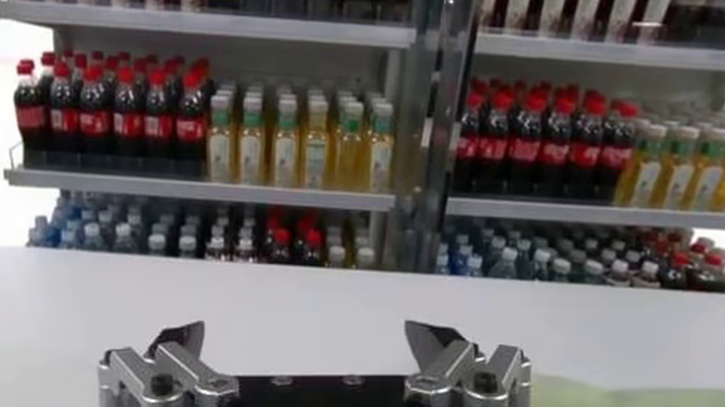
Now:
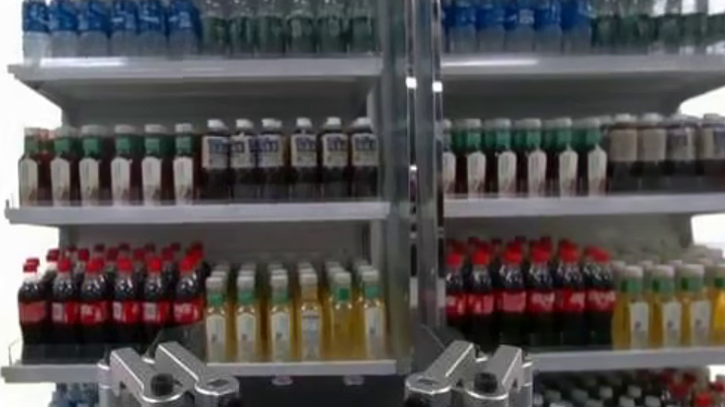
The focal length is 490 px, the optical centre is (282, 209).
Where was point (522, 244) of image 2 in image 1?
[547, 90]
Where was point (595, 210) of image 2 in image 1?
[635, 60]
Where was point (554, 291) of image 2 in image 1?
[570, 144]
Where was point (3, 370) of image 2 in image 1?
[6, 173]
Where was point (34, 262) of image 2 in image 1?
[29, 64]
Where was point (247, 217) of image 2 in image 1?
[259, 32]
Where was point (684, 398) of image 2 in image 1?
[661, 255]
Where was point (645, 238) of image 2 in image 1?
[678, 96]
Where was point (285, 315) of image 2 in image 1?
[291, 142]
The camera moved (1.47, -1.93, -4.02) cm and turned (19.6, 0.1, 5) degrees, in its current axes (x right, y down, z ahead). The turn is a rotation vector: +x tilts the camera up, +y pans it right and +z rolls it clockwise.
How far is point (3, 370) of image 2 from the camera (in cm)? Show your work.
Match in image 1: (6, 173)
Lens distortion: small
Corrected for the turn = (6, 173) rotated by (-19.6, -0.1, -5) degrees = (-2, 370)
Shift in x = -2 − 3 = -5 px, too small to triangulate
Depth by eye ≈ 111.0 cm
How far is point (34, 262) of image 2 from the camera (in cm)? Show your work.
Match in image 1: (29, 64)
Lens distortion: small
Corrected for the turn = (29, 64) rotated by (-19.6, -0.1, -5) degrees = (32, 257)
Shift in y = 257 − 262 = -5 px, too small to triangulate
Depth by eye ≈ 115.2 cm
